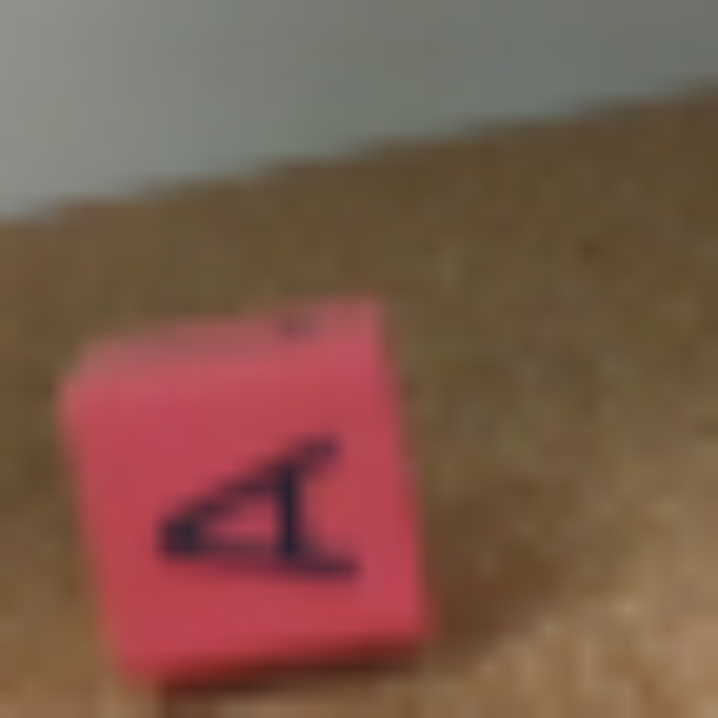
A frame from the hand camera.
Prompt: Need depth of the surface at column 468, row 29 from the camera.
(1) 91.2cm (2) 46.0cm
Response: 2

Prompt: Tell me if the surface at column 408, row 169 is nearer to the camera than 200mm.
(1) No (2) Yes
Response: 1

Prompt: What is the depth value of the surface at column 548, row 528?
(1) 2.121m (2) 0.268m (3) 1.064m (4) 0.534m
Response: 2

